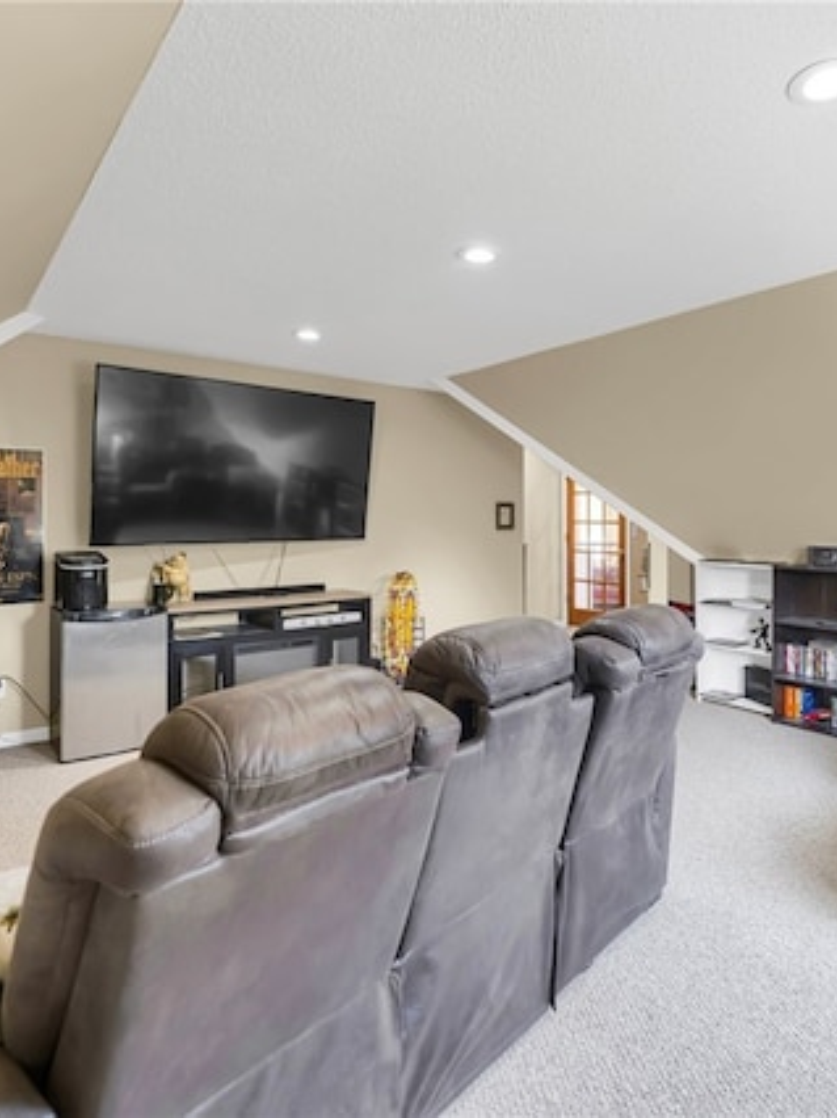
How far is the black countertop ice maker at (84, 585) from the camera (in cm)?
402.3
